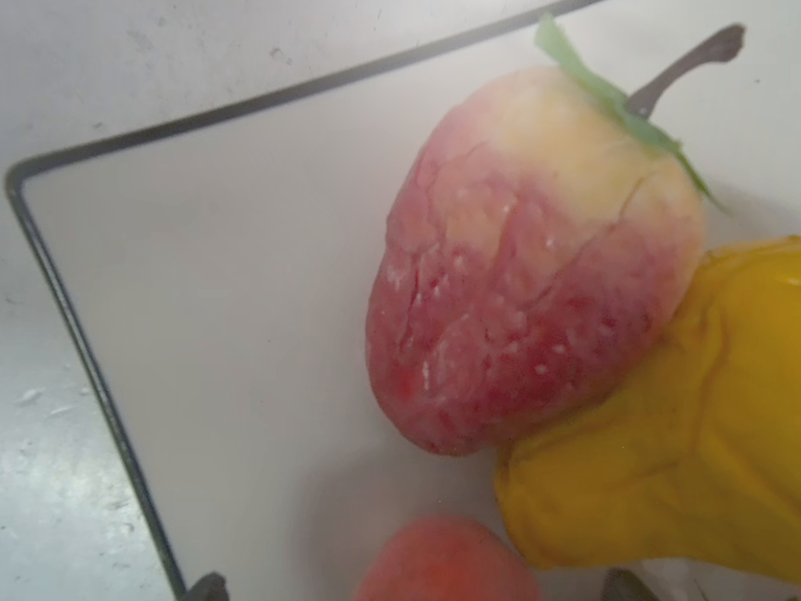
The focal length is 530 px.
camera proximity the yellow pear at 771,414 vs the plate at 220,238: the yellow pear
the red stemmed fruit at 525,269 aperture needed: 51 mm
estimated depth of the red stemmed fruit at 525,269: 87 mm
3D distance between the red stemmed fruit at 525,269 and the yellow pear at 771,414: 43 mm
